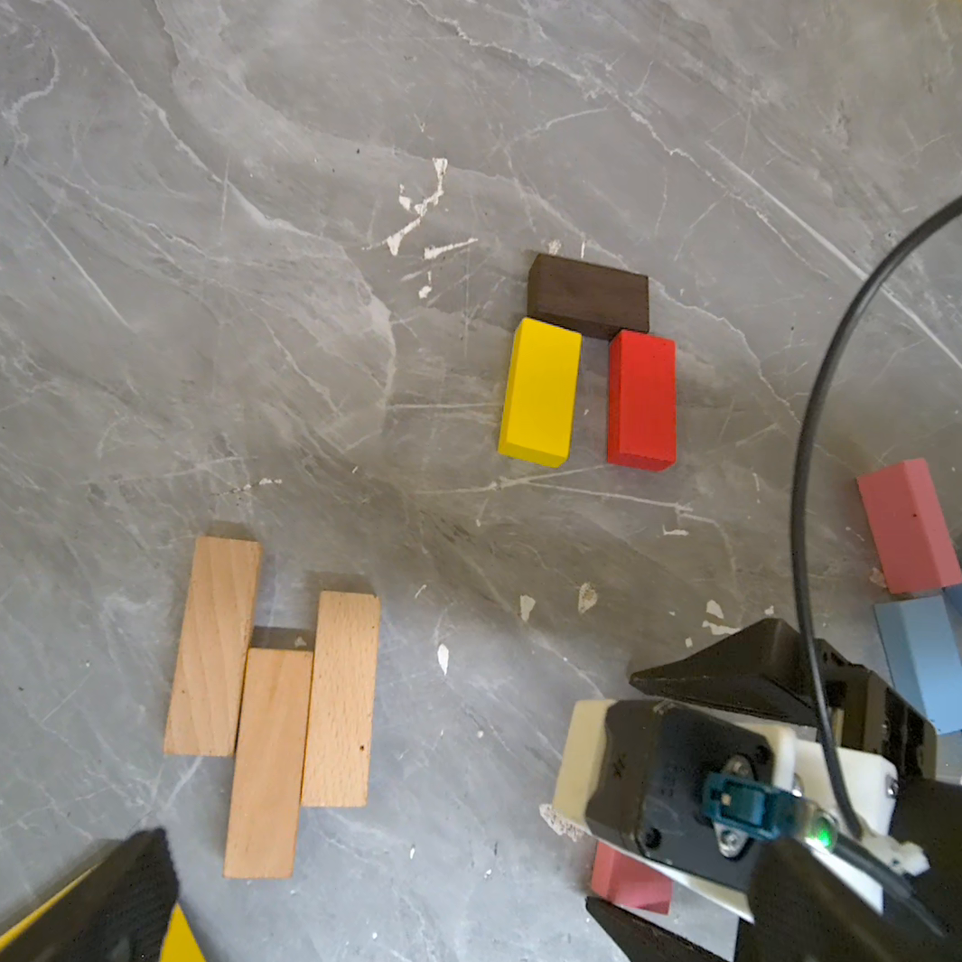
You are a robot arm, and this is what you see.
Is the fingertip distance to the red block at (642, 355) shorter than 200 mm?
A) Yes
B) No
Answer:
B)
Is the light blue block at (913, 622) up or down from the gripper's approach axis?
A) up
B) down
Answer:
B)
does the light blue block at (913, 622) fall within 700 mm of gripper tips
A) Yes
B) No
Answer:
A)
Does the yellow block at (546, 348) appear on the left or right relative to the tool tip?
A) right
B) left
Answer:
A)
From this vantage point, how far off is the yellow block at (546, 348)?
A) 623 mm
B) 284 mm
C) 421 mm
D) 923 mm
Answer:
B)
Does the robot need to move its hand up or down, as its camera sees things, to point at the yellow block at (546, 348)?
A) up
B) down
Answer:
A)
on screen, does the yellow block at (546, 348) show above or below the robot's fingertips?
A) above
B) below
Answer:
A)
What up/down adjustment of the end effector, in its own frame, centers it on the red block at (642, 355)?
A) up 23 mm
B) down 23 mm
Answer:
A)
